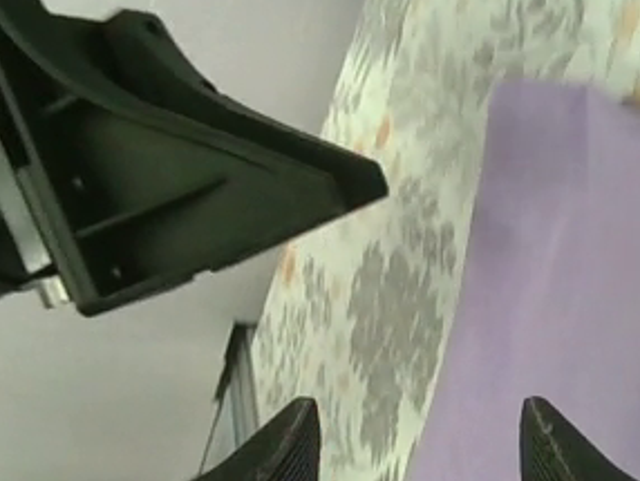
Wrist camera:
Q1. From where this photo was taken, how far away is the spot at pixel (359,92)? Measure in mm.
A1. 621

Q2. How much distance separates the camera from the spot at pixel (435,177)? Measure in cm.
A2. 44.9

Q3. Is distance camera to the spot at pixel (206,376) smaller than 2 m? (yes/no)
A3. Yes

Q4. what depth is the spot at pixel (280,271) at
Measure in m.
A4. 0.739

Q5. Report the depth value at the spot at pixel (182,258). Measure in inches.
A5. 10.8

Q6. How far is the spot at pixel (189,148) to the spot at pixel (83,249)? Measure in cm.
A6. 4.3

